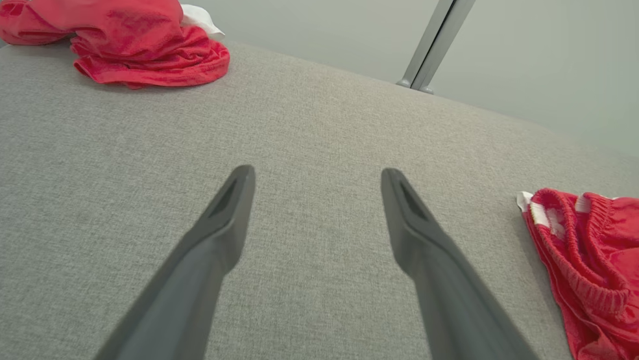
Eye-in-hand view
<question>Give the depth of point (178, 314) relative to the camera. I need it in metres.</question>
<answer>Approximately 0.061 m</answer>
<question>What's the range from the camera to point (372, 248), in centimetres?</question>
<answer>Approximately 23.6 cm</answer>
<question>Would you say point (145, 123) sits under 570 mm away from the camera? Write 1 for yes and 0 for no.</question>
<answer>1</answer>
